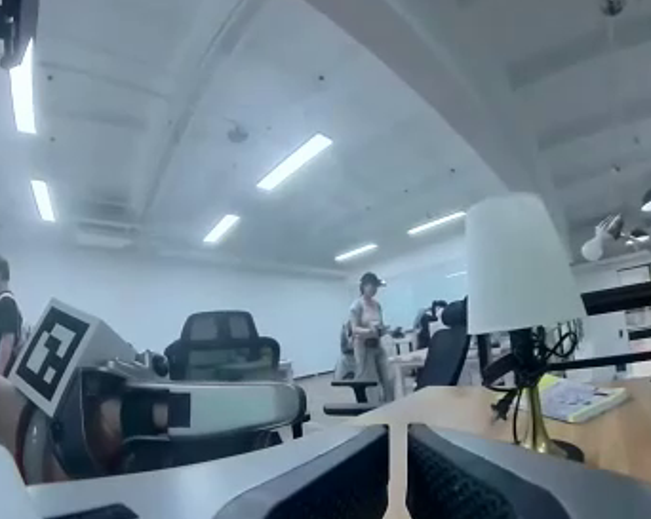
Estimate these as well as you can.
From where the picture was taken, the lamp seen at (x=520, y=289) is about twenty-seven centimetres away.
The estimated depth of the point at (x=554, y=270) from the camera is twenty-seven centimetres.
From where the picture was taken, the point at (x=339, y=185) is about four hundred eighty-nine centimetres away.
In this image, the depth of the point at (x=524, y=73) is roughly two hundred fifty centimetres.
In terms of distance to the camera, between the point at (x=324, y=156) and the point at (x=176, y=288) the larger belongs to the point at (x=176, y=288).
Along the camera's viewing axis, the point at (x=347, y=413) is eighty-six centimetres out.
